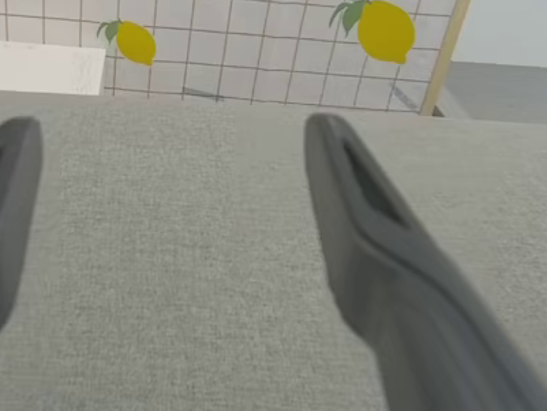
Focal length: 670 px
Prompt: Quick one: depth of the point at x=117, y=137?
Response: 34.1 centimetres

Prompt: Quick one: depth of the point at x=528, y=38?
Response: 114.9 centimetres

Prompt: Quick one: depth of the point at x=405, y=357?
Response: 7.7 centimetres

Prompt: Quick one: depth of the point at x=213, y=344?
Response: 24.3 centimetres

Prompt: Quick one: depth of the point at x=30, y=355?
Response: 22.4 centimetres

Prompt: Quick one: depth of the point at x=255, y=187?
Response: 32.2 centimetres

